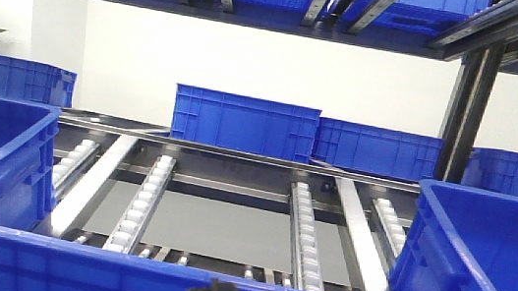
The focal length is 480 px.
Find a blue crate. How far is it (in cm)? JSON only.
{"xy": [210, 117], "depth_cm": 141.9}
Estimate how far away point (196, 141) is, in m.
1.434
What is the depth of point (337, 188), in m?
1.012
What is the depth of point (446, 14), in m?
1.595
